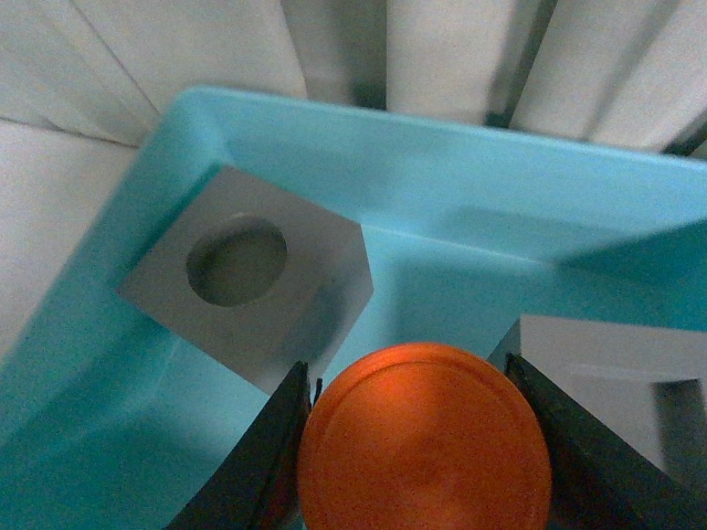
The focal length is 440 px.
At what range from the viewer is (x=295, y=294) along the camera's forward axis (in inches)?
7.77

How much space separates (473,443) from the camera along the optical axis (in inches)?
3.07

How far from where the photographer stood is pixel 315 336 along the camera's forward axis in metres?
0.219

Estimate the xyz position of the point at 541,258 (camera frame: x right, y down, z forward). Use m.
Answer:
(0.118, -0.007, 0.277)

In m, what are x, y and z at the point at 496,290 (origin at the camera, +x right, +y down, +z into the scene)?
(0.089, 0.013, 0.274)

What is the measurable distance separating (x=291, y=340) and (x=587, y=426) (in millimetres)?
140

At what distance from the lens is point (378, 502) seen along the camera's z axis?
2.97 inches

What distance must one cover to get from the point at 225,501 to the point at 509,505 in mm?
47

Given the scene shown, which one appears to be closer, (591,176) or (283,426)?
(283,426)

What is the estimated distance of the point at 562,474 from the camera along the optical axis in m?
0.074

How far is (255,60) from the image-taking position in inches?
8.77

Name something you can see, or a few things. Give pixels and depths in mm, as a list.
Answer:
- orange cylinder (424, 443): 79 mm
- round-recess cube (248, 282): 210 mm

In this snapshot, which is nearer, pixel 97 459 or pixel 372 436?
pixel 372 436

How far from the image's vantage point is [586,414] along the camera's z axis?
0.251 ft

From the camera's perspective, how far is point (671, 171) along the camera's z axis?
189 millimetres

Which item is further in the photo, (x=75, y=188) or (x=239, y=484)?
(x=75, y=188)

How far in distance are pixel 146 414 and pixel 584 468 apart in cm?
25.4
